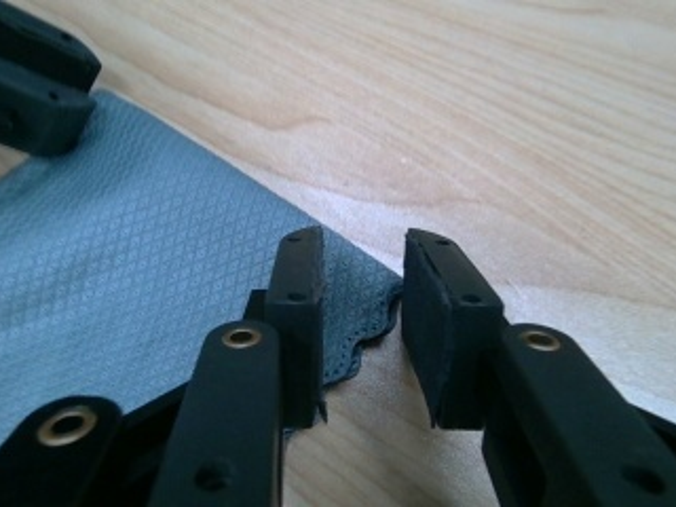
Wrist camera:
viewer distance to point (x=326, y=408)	0.10 meters
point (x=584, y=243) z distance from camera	0.12 meters
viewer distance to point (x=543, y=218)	0.12 meters
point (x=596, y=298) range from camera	0.11 meters
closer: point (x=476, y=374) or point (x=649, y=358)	point (x=476, y=374)
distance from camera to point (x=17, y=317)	0.10 meters
